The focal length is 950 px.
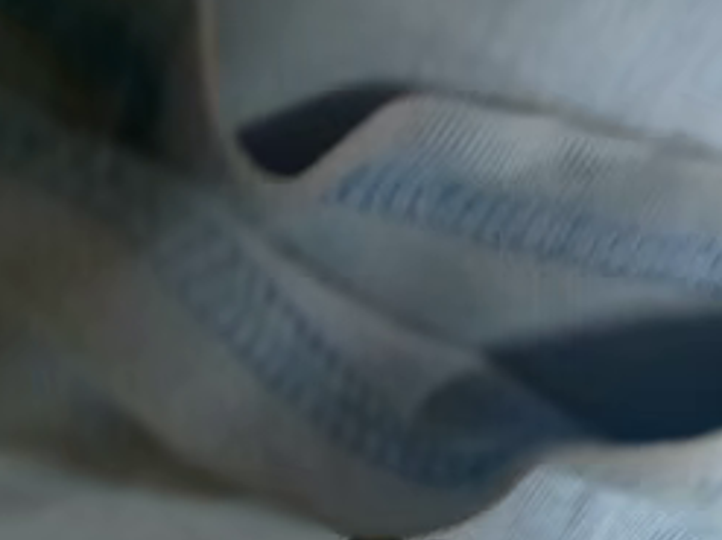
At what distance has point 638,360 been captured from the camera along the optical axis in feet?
0.357

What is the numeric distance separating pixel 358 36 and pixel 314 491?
51mm

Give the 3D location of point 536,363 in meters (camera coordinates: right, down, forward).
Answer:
(0.020, 0.011, 0.107)

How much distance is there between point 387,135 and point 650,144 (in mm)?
28

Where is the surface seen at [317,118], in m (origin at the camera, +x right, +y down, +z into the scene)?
(-0.004, -0.014, 0.090)

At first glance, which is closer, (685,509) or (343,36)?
(343,36)

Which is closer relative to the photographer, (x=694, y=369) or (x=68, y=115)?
(x=68, y=115)

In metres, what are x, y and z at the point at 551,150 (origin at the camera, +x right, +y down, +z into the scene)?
(0.019, -0.012, 0.095)

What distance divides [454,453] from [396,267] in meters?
0.025

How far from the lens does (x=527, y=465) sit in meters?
0.111

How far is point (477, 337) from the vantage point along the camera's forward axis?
0.344ft

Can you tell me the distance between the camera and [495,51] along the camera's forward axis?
3.51 inches

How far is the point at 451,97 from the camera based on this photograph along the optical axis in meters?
0.090

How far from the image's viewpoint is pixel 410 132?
0.091 meters

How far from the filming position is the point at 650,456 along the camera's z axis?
112 mm

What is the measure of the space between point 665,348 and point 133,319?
59 mm

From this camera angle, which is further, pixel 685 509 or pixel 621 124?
pixel 685 509

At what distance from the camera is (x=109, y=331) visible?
9.5 centimetres

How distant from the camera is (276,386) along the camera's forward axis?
0.334 ft

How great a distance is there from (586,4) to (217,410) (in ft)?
0.182
